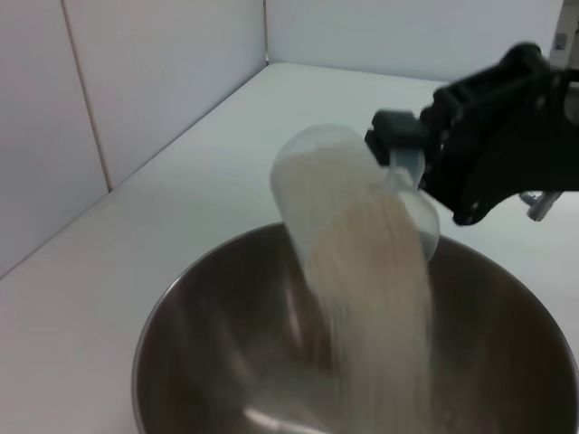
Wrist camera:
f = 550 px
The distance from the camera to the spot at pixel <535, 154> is 29.2 centimeters.
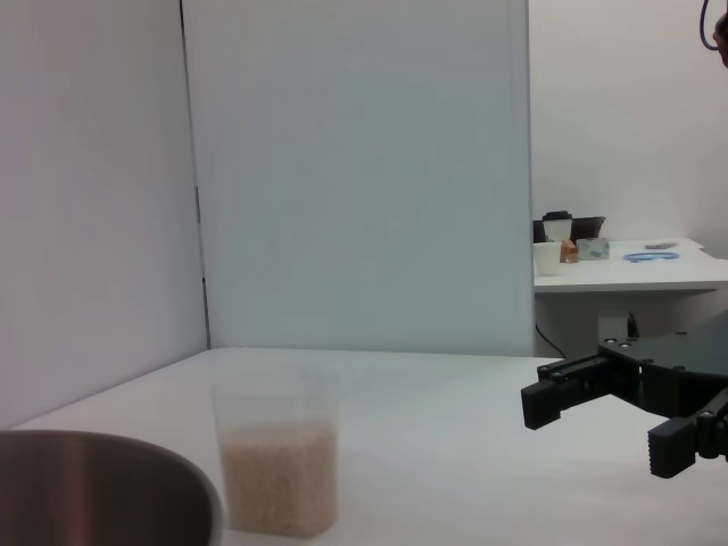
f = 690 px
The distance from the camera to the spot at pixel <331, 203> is 79.0 centimeters.
